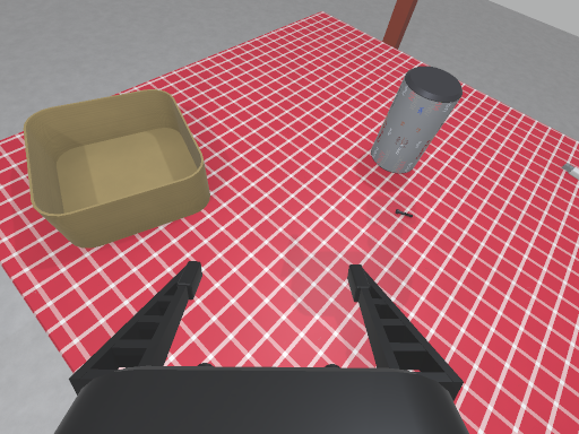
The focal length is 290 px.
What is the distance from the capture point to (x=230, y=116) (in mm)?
440

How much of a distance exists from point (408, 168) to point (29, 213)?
458mm

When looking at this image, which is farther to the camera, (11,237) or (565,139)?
(565,139)

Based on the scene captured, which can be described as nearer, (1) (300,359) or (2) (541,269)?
(1) (300,359)

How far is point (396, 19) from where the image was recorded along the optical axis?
1485 mm

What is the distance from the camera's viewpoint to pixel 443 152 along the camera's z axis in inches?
17.68

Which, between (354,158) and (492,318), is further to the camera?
(354,158)

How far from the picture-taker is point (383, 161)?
0.40m

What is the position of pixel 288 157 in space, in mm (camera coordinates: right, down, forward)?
(-1, -82, 407)

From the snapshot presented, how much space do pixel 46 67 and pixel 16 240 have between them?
2337 millimetres

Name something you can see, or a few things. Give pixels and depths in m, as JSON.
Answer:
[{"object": "plug", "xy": [571, 170], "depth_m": 0.448}, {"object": "bin", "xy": [113, 166], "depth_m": 0.361}, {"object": "can", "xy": [415, 118], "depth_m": 0.335}]

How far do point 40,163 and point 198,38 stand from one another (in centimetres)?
248.9

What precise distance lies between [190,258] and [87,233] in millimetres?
98

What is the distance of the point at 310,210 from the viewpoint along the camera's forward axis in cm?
36.1

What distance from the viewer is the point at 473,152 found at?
0.46m

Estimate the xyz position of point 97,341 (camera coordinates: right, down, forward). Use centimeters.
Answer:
(-16.9, 11.0, 25.8)

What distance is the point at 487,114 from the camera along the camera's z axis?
0.52 m

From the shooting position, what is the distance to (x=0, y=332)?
107.3 cm
